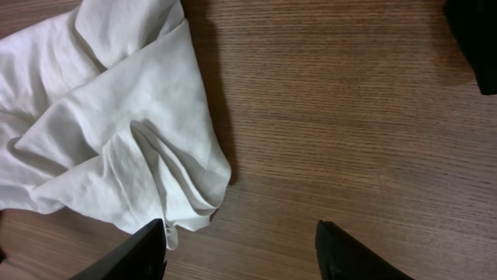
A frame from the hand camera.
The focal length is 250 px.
How far in the gripper's pointing direction does the black garment at (471, 14) lie beyond the fingertips? Tell me briefly.
=> 7.5 centimetres ahead.
how much do we translate the arm in the plane normal to the approach direction to target the black garment at (471, 14)
Tell me briefly.
=> 11.7 centimetres right and 7.6 centimetres up.
